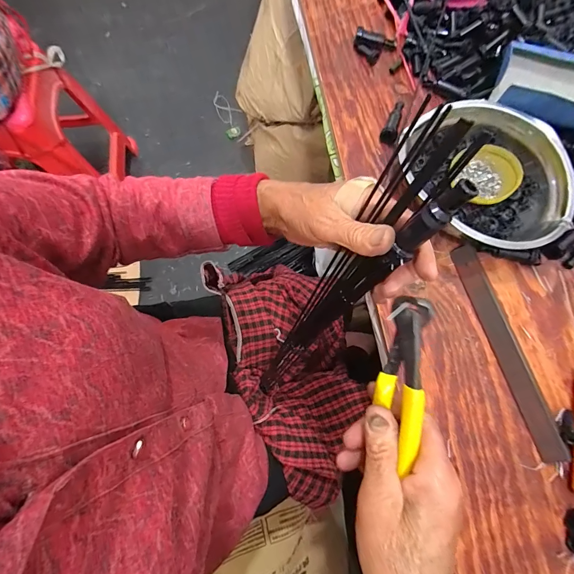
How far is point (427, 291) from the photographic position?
42.9 centimetres

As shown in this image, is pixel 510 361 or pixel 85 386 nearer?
pixel 85 386

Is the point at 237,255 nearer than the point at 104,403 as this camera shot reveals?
No

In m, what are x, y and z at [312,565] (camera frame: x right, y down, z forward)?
(0.046, 0.508, 0.597)

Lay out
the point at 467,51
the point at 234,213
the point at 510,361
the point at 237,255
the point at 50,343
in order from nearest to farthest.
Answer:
the point at 50,343
the point at 234,213
the point at 510,361
the point at 467,51
the point at 237,255

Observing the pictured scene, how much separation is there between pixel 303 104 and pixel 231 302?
563mm

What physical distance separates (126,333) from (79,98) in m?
1.166

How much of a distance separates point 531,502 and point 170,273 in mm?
1159

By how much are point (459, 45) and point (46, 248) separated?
2.056 ft

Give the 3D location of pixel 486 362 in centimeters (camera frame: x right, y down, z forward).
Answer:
(24.7, 9.4, 40.6)

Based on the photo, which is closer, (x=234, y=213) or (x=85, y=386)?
(x=85, y=386)

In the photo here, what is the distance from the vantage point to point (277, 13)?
0.853 metres

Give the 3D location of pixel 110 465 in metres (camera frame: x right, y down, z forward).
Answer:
(-0.100, 0.101, 0.186)

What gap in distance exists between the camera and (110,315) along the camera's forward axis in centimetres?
22.9

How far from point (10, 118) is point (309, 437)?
104.9 centimetres

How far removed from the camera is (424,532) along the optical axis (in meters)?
0.188

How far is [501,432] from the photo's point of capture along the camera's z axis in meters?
0.386

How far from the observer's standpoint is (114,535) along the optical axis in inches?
7.00

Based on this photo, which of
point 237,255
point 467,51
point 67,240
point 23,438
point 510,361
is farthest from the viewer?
point 237,255

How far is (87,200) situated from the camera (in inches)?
11.37

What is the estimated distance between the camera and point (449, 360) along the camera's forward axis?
1.344 feet

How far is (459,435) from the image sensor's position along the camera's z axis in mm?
385

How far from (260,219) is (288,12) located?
2.628ft
